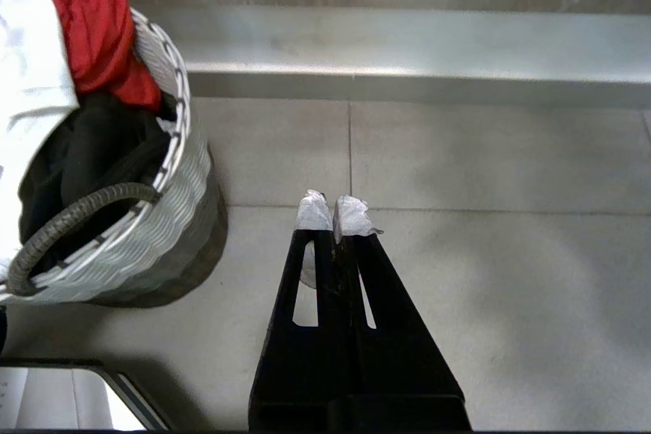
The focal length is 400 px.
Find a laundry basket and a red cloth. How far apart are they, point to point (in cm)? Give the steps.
Laundry basket: at (151, 258), depth ≈ 43.4 cm
Red cloth: at (96, 20), depth ≈ 41.4 cm
Gap across the image ≈ 25.6 cm
Depth gap = 43.4 − 41.4 = 2.0 cm
Distance = √(gap across the image² + depth gap²) = √(25.6² + 2.0²) = 25.7 cm
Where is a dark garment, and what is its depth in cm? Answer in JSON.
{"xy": [104, 148], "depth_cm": 38.3}
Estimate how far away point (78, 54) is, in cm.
40.4
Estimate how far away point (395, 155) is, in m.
0.756
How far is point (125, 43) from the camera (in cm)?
44.1
